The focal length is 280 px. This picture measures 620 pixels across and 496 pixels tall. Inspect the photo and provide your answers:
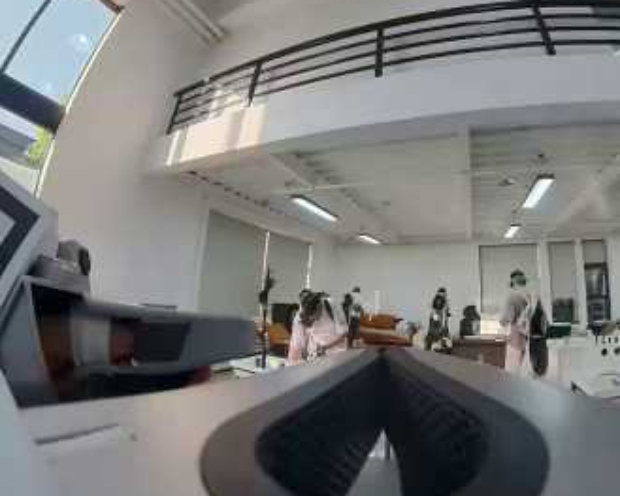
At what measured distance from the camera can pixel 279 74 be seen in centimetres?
287.8

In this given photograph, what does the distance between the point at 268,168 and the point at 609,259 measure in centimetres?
690.3

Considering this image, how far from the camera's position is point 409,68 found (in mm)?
2130

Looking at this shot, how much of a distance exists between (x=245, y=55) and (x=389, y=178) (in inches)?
103.73

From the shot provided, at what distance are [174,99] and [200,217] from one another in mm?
1843

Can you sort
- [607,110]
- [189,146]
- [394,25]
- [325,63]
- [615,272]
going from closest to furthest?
1. [607,110]
2. [394,25]
3. [325,63]
4. [189,146]
5. [615,272]

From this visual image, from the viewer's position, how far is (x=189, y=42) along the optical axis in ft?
12.87

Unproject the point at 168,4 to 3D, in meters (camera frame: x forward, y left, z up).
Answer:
(3.395, 2.369, 3.469)

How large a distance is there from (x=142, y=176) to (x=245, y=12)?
9.097 feet

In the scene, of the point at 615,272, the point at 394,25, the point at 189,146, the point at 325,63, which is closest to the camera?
the point at 394,25

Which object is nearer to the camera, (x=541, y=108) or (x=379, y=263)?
(x=541, y=108)

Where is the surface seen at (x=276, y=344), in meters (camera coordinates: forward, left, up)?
(5.286, 0.651, -1.744)

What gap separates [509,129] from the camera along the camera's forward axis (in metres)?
2.04

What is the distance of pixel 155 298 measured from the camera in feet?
13.25

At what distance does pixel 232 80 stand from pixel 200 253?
8.555 ft

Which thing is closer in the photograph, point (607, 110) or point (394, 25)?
point (607, 110)

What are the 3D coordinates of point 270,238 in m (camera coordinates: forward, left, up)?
(5.970, 0.810, 0.186)

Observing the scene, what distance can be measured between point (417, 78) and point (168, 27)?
13.239ft

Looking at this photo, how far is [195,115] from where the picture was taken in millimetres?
3481

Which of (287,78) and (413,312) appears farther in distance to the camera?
(413,312)

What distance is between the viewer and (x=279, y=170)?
12.626 feet

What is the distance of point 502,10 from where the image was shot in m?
1.68

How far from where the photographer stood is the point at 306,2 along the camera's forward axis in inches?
125.43
